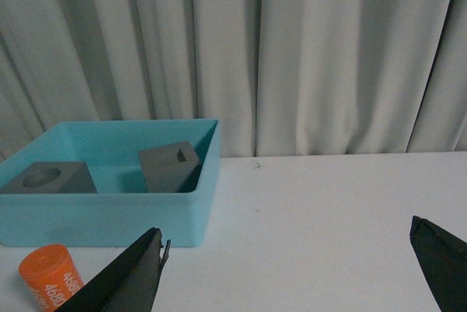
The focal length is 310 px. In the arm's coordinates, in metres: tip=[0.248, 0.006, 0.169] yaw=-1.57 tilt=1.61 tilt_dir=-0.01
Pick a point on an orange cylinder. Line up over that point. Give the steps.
Orange cylinder: at (50, 275)
Where the gripper would land: below the image
Error right in the image ≈ -0.221 m
Error up in the image ≈ 0.149 m
Image right, in the arm's axes = (cos(yaw), sin(yaw)) = (cos(-1.57), sin(-1.57)) = (0.001, -1.000)
Image up, in the arm's axes = (-sin(yaw), cos(yaw)) = (1.000, 0.001)
Move = error right × image right + error up × image up = -0.221 × (0.001, -1.000) + 0.149 × (1.000, 0.001) = (0.149, 0.221) m
New position = tip + move = (0.248, 0.006) + (0.149, 0.221) = (0.397, 0.227) m
Distance to move = √(0.149² + 0.221²) = 0.267 m
Already lined up (within 0.02 m)? 0.267 ≥ 0.02, so no
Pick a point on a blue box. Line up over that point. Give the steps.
Blue box: at (183, 219)
Where the gripper would land: below the image
Error right in the image ≈ -0.102 m
Error up in the image ≈ 0.253 m
Image right, in the arm's axes = (cos(yaw), sin(yaw)) = (cos(-1.57), sin(-1.57)) = (0.001, -1.000)
Image up, in the arm's axes = (-sin(yaw), cos(yaw)) = (1.000, 0.001)
Move = error right × image right + error up × image up = -0.102 × (0.001, -1.000) + 0.253 × (1.000, 0.001) = (0.253, 0.102) m
New position = tip + move = (0.248, 0.006) + (0.253, 0.102) = (0.501, 0.108) m
Distance to move = √(0.253² + 0.102²) = 0.273 m
Already lined up (within 0.02 m)? 0.273 ≥ 0.02, so no
